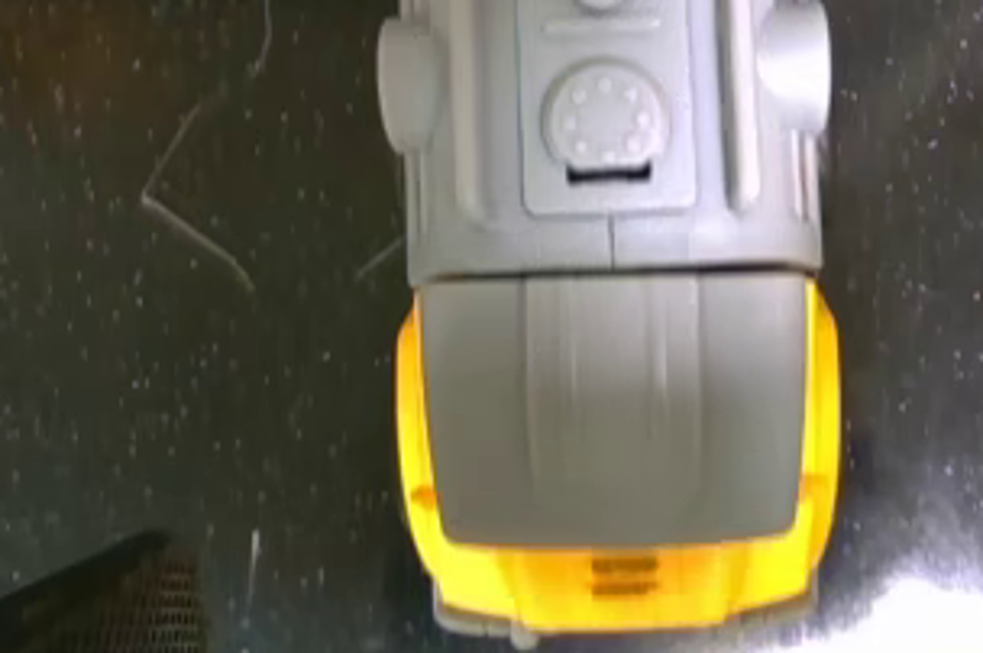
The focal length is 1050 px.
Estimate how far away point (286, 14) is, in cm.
17.5
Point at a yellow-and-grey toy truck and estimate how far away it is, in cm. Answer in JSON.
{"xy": [603, 202], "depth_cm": 10.4}
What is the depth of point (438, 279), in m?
0.108
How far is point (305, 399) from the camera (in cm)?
17.1
